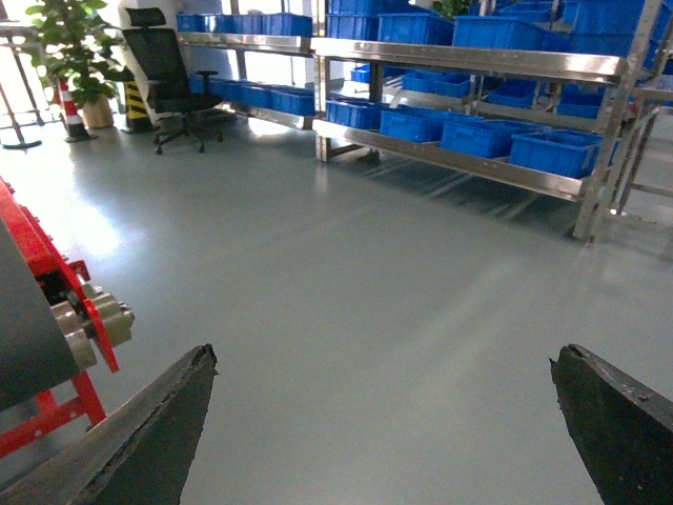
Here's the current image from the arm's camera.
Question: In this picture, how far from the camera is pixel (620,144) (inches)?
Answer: ~79.4in

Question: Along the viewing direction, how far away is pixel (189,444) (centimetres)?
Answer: ~8.7cm

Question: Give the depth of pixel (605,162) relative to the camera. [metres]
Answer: ~2.056m

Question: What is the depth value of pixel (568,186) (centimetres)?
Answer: ~209.1cm

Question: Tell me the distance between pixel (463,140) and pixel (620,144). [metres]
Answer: ~0.782m

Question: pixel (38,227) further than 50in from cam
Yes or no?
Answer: No

